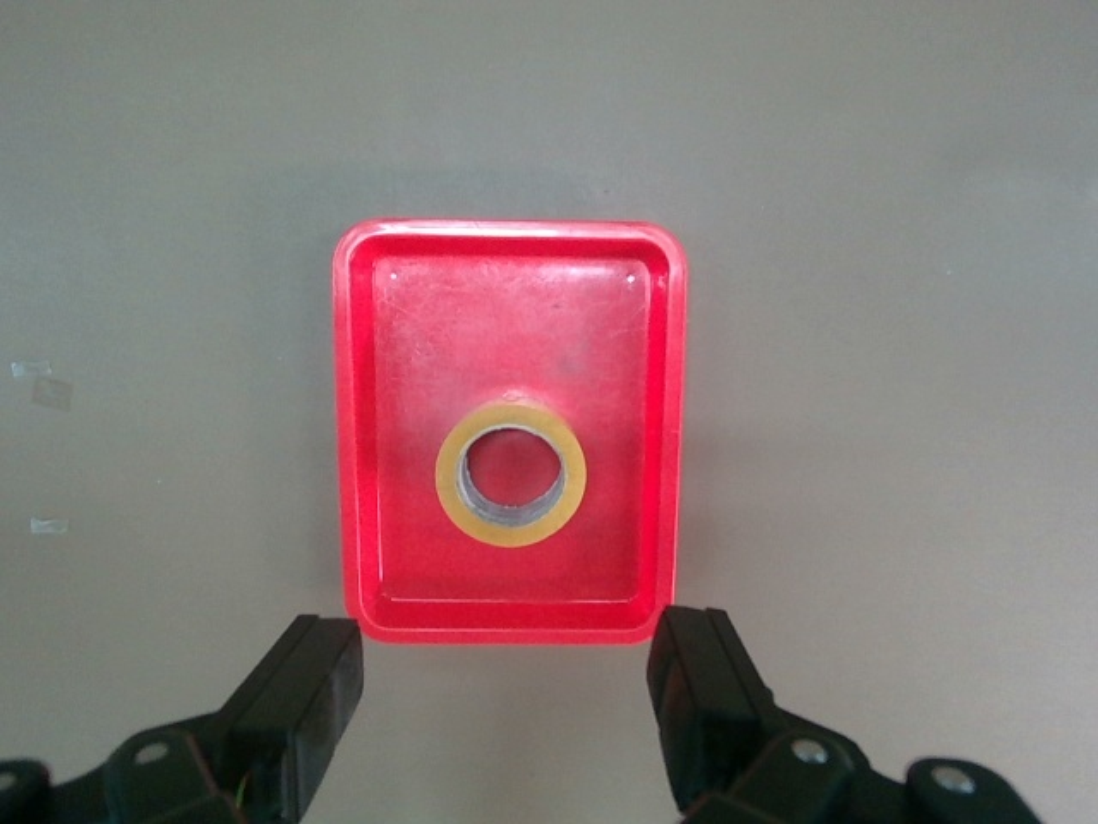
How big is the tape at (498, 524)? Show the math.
True size ≈ 11.1 cm
Opposite edges: (436, 474), (585, 474)
Size in pixels = 585 − 436 = 149 px
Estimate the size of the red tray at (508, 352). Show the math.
True size ≈ 33.1 cm
Opposite edges: (504, 640), (510, 222)
Size in pixels = √((510 − 504)² + (640 − 222)²) = 418 px
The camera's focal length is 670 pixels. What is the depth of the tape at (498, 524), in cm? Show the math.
Distance = focal length × true size ÷ size in pixels = 670 × 11.1 ÷ 149 = 49.9 cm
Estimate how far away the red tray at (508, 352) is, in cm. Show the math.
Distance = focal length × true size ÷ size in pixels = 670 × 33.1 ÷ 418 = 53.1 cm
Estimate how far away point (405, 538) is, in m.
0.55
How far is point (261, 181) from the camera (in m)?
0.51
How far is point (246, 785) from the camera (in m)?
0.12
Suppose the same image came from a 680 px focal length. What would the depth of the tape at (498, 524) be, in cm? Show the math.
Distance = focal length × true size ÷ size in pixels = 680 × 11.1 ÷ 149 = 50.7 cm
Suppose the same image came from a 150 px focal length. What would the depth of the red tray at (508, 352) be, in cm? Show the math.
Distance = focal length × true size ÷ size in pixels = 150 × 33.1 ÷ 418 = 11.9 cm
